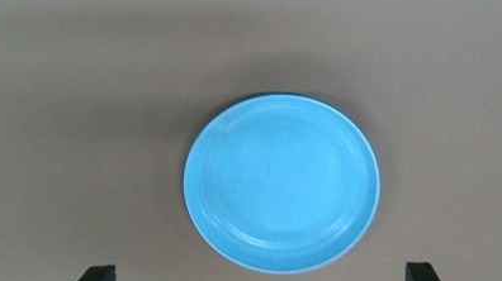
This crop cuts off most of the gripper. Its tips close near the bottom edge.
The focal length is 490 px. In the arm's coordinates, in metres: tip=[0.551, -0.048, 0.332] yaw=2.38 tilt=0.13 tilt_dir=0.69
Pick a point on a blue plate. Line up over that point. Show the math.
Blue plate: at (283, 175)
Where the gripper would land: (284, 72)
Error right in the image: about -0.003 m
Error up in the image: about -0.109 m
Image right, in the arm's axes = (cos(yaw), sin(yaw)) = (cos(2.38), sin(2.38)) = (-0.724, 0.690)
Image up, in the arm's axes = (-sin(yaw), cos(yaw)) = (-0.690, -0.724)
Move = error right * image right + error up * image up = -0.003 * (-0.724, 0.690) + (-0.109) * (-0.690, -0.724) = (0.077, 0.077) m
Goal = tip + move = (0.551, -0.048) + (0.077, 0.077) = (0.628, 0.029) m
Distance to move = sqrt(0.077^2 + 0.077^2) = 0.109 m
Already lined up (within 0.02 m)? 0.109 >= 0.02, so no
